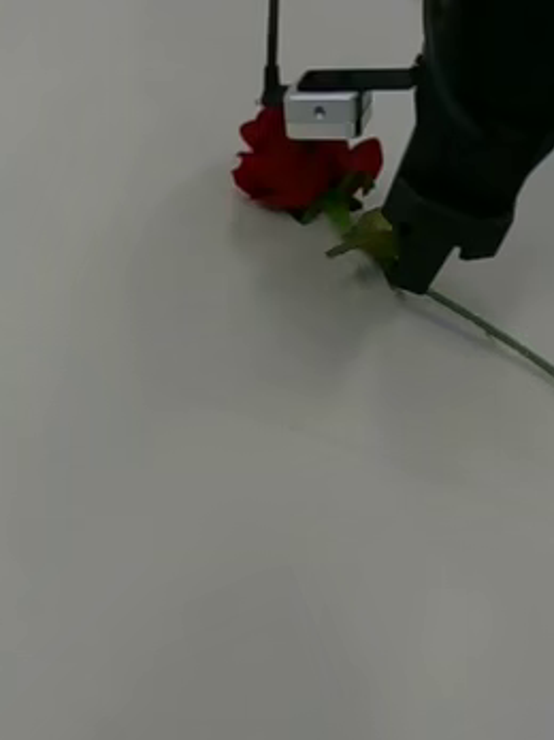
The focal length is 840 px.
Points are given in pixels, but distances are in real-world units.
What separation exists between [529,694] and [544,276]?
0.288 m

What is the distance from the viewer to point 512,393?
0.505m

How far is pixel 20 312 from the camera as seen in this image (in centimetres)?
43.7

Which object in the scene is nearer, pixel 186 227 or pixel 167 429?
pixel 167 429

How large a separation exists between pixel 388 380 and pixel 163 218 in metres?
0.165

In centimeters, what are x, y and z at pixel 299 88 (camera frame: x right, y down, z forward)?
(1.2, -14.7, 45.0)

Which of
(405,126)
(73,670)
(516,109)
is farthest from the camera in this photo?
(405,126)

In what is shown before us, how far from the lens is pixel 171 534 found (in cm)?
39.1

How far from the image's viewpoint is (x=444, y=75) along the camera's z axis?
15.49 inches

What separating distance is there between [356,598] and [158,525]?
102 millimetres

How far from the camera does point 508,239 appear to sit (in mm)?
585

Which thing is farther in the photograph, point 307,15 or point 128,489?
point 307,15

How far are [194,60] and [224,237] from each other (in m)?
0.164

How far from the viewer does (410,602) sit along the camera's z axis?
1.337ft

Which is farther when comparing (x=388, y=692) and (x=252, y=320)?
(x=252, y=320)

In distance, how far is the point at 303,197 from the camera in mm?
501

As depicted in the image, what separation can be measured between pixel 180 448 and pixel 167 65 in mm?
300

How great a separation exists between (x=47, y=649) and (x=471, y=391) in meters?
0.281

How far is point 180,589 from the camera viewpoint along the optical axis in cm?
37.8

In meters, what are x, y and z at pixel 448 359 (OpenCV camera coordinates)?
(0.102, -0.006, 0.506)

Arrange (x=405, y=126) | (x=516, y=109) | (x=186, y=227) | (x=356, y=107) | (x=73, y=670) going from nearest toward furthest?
(x=73, y=670) < (x=516, y=109) < (x=356, y=107) < (x=186, y=227) < (x=405, y=126)

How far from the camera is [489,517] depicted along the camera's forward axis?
45.0 centimetres

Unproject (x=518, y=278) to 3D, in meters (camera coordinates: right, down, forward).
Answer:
(0.160, -0.060, 0.565)
